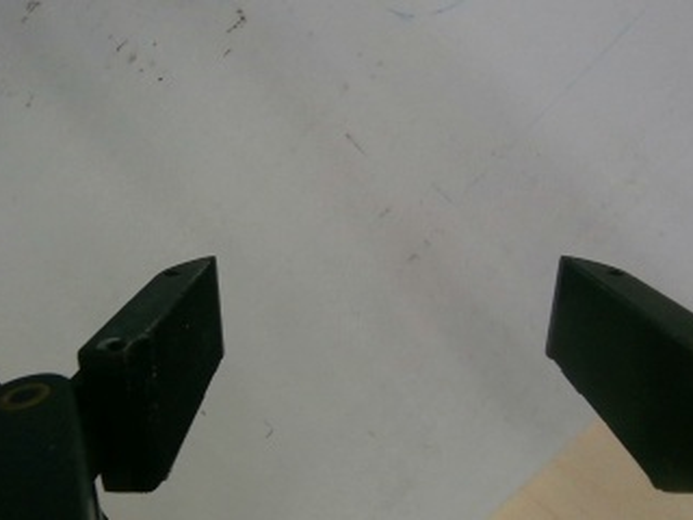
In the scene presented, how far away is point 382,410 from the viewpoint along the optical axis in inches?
9.41

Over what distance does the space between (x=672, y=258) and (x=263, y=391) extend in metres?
0.213

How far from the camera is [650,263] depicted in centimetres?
22.8

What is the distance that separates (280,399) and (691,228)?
22.0cm

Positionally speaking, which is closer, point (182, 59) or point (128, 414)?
point (128, 414)

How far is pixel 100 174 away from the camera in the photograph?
0.265m

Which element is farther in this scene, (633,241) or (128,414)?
(633,241)

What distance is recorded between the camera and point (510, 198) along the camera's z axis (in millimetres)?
238

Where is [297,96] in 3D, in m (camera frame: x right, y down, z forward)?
(-0.026, -0.089, 0.254)

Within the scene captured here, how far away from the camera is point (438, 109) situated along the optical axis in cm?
24.5

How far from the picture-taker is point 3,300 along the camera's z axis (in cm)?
26.8

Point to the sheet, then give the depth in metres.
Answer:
[338, 141], 0.250 metres

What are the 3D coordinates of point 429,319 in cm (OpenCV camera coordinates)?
(4.2, 3.0, 23.9)

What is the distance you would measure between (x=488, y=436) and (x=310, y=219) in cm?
14.1

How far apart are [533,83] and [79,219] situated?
258mm

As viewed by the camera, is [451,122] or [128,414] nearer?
[128,414]

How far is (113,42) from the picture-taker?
0.884 feet

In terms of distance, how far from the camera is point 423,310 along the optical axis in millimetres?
239
